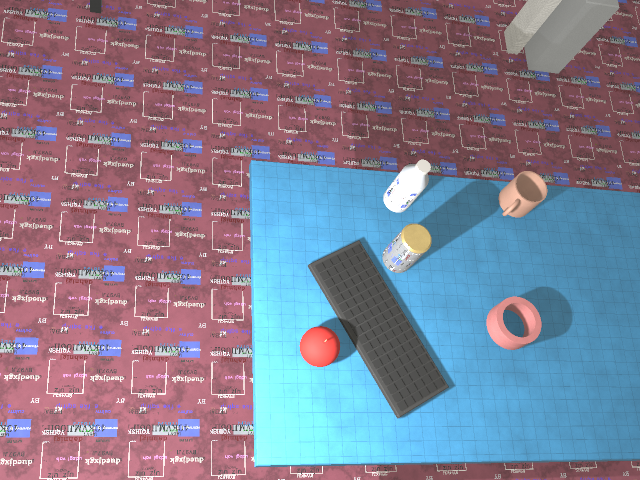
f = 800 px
Estimate, in the real 3D scene, the distance from the can at <407, 248> to pixel <91, 432>. (in m)
Approx. 1.12 m
Estimate, in the real 3D scene, the distance from the bottle at <407, 186> to pixel <417, 477>. (in m)
Approx. 1.10 m
Estimate, in the real 3D scene, the distance from pixel <123, 201> to the keyboard at <378, 328>. (in m)
Approx. 1.16 m
Estimate, in the real 3D scene, the distance from pixel <223, 275> to pixel <466, 386>. (in m)
Approx. 1.04 m
Estimate, in the real 3D scene, the distance from pixel <389, 222> to pixel <395, 305>. (in m)
Approx. 0.20 m
the depth at pixel <223, 275>? (in m)
Approx. 2.48 m
From where this photo was taken, how far away is the can at <407, 248>? (in m)
Approx. 1.61 m
